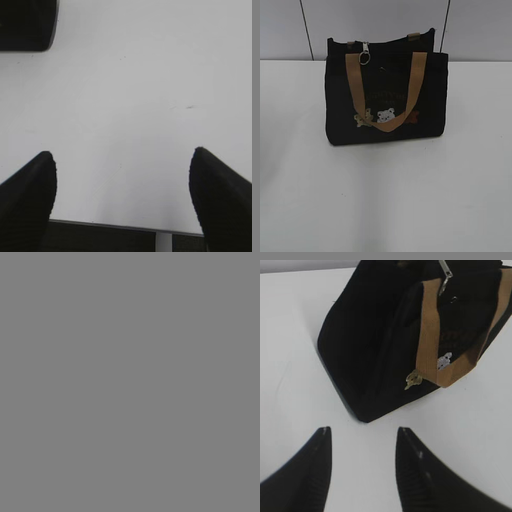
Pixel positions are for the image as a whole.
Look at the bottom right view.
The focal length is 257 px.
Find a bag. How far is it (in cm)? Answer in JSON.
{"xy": [370, 349], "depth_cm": 33.6}
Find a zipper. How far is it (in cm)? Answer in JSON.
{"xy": [447, 271], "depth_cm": 25.6}
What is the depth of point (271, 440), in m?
0.327
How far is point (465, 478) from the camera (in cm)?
35.4
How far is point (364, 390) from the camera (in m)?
0.350
